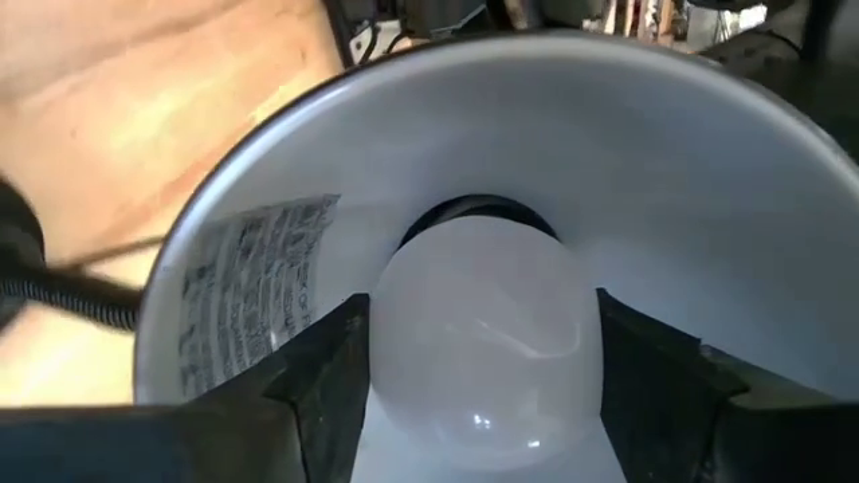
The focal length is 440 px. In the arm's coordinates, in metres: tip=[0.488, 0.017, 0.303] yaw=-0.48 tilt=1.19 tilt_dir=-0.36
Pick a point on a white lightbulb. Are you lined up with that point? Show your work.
White lightbulb: at (485, 334)
Where the gripper would land if lowered vertically: left of the picture
Offset right in the picture ≈ -0.015 m (measured parallel to the ground, though from here the point appears right of the landing spot)
Offset up in the picture ≈ 0.003 m
Picture right, in the arm's axes = (cos(yaw), sin(yaw)) = (cos(-0.48), sin(-0.48)) = (0.887, -0.462)
Picture up, in the arm's axes = (-sin(yaw), cos(yaw)) = (0.462, 0.887)
Move = offset right × picture right + offset up × picture up = -0.015 × (0.887, -0.462) + 0.003 × (0.462, 0.887) = (-0.012, 0.010) m
New position = tip + move = (0.488, 0.017) + (-0.012, 0.010) = (0.476, 0.027) m
Length of the move = √((-0.012)² + 0.010²) = 0.016 m
Lined up (within 0.02 m)? 0.016 < 0.02, so yes
